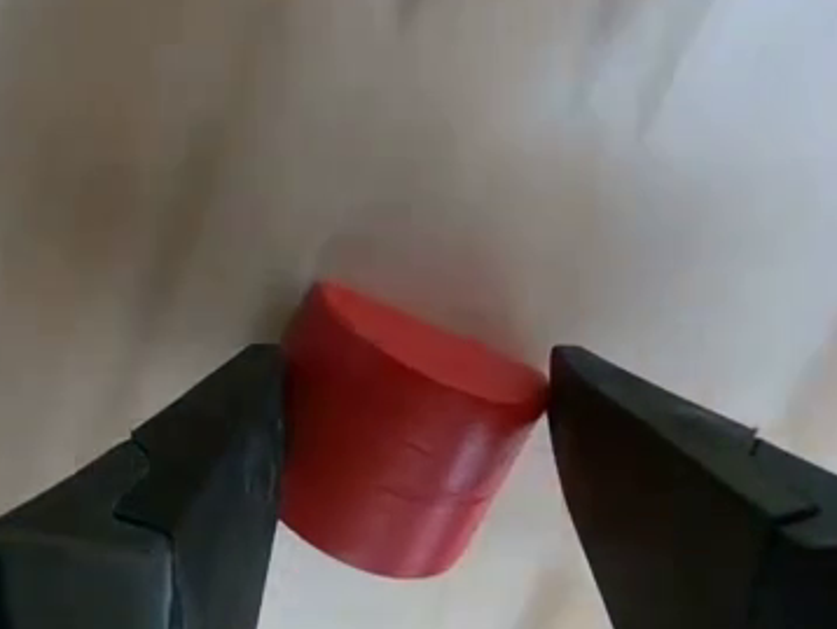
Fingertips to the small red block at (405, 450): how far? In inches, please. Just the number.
0.6

